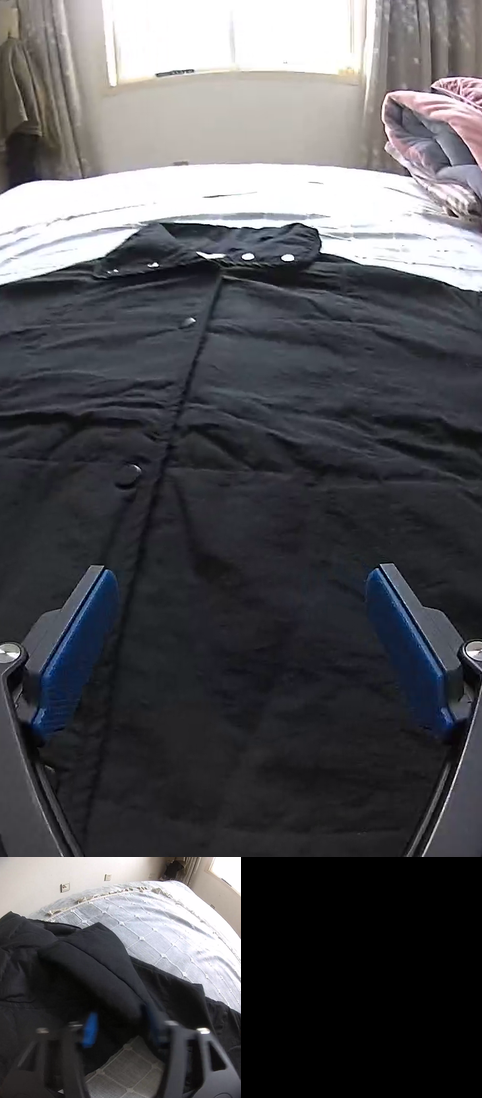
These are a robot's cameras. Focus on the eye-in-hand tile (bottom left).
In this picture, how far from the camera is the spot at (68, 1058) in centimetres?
4.7 cm.
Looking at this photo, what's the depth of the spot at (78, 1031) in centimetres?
7.3 cm.
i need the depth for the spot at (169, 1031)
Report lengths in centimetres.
7.0 cm.
